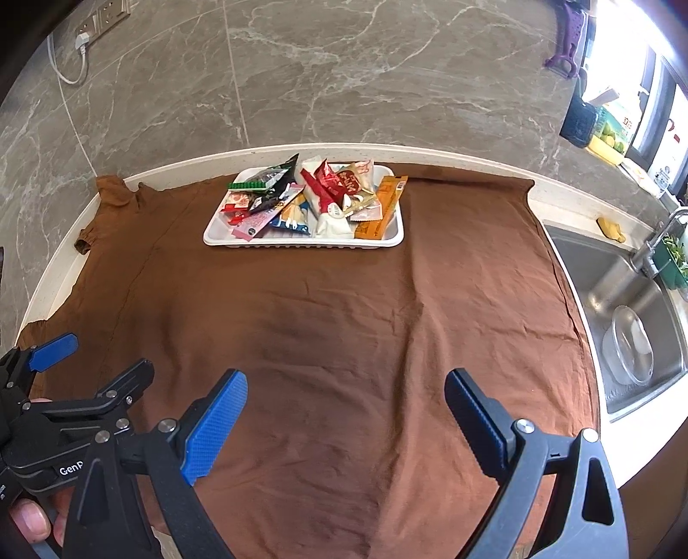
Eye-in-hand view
Find the depth of the marble wall at pixel (344,72).
=> around 28.5 centimeters
Find the depth of the brown garment at pixel (323,323).
=> around 28.9 centimeters
Find the depth of the white tray at pixel (300,241).
=> around 30.8 centimeters
Find the depth of the spot at pixel (490,357).
=> around 26.6 centimeters
Find the depth of the spot at pixel (131,400).
=> around 10.7 centimeters
Find the depth of the spot at pixel (361,296).
=> around 30.2 centimeters
